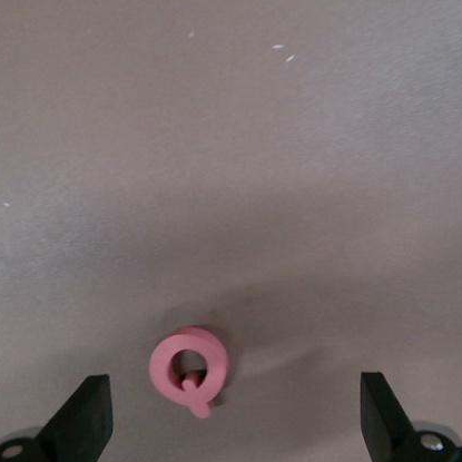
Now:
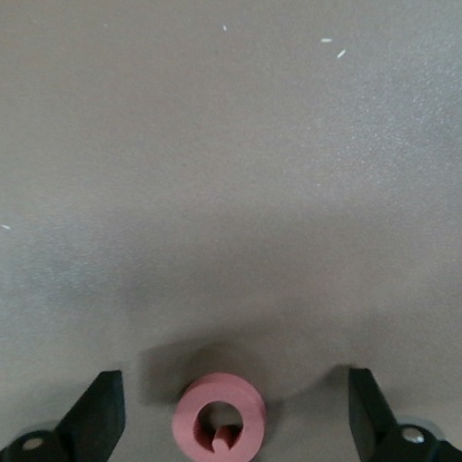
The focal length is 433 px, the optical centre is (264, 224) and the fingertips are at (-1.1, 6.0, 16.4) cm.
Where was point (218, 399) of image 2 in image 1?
[188, 348]
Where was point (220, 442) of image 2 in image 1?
[190, 382]
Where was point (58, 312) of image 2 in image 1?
[53, 276]
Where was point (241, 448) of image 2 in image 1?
[206, 387]
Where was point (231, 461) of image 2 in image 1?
[198, 398]
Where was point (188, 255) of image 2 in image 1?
[163, 229]
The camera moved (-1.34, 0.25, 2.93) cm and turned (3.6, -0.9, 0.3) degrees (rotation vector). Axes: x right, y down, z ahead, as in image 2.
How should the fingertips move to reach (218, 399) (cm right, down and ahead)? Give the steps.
Same point in image 1: (188, 348)
Lens distortion: small
Corrected for the turn = (188, 348) rotated by (-3.6, 0.9, -0.3) degrees = (194, 378)
Parallax in x = 194 - 218 = -24 px
Pixels from centre = 194 - 264 = -70 px
Depth = (focal length * move right - pixels from centre * move ahead) / parallax = (433 * (-1.34) - (-70) * 2.93) / (-24) = (-580.22 - (-205.1)) / (-24) = -375.12 / (-24) = 15.6 cm
Right of the camera = (x - centre x) * depth / focal length = (218 - 264) * 15.6 / 433 = -1.7 cm
Down from the camera = (y - centre y) * depth / focal length = (399 - 224) * 15.6 / 433 = 6.3 cm
Offset = (right, down, depth) - fingertips = (-1.7, 6.3, 15.6) - (-1.1, 6.0, 16.4) = (-0.6, 0.3, -0.8) cm
Is that point where the fingertips would close? yes
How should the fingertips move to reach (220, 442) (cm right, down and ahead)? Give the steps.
Same point in image 1: (190, 382)
Lens distortion: small
Corrected for the turn = (190, 382) rotated by (-3.6, 0.9, -0.3) degrees = (196, 414)
Parallax in y = 414 - 442 = -28 px
Pixels from centre = 414 - 224 = 190 px
Depth = (focal length * move down - pixels from centre * move ahead) / parallax = (433 * 0.25 - 190 * 2.93) / (-28) = (108.25 - 556.7) / (-28) = -448.45 / (-28) = 16.0 cm
Right of the camera = (x - centre x) * depth / focal length = (220 - 264) * 16.0 / 433 = -1.6 cm
Down from the camera = (y - centre y) * depth / focal length = (442 - 224) * 16.0 / 433 = 8.1 cm
Offset = (right, down, depth) - fingertips = (-1.6, 8.1, 16.0) - (-1.1, 6.0, 16.4) = (-0.5, 2.1, -0.4) cm
Is that point where the fingertips would close? no
